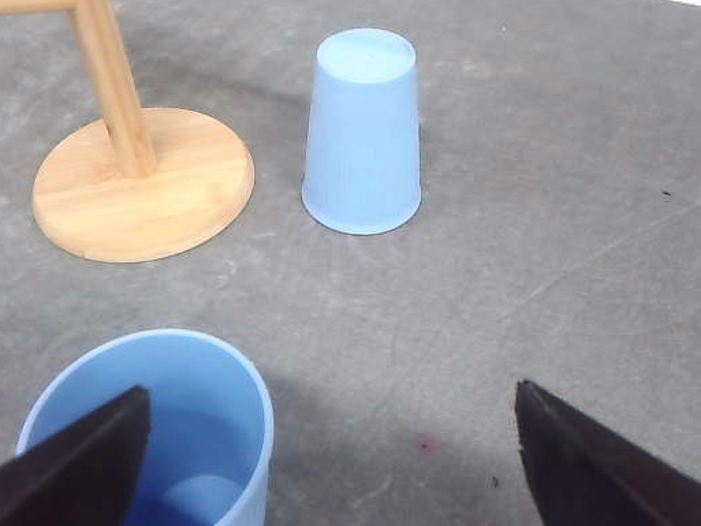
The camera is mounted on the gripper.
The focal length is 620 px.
the spot at pixel (x=618, y=447) z-depth (cm): 9.9
the spot at pixel (x=588, y=334)/the spot at pixel (x=103, y=137) closer to camera: spot at pixel (x=588, y=334)
distance from camera to the spot at pixel (x=590, y=314) (cm): 36.9
the spot at pixel (x=480, y=89) / the spot at pixel (x=428, y=276) distance (cm): 20.8
d(the spot at pixel (x=103, y=137), the spot at pixel (x=618, y=447)) (cm): 43.2
Euclidean distance the spot at pixel (x=588, y=334) to the spot at pixel (x=571, y=518) (cm): 27.5
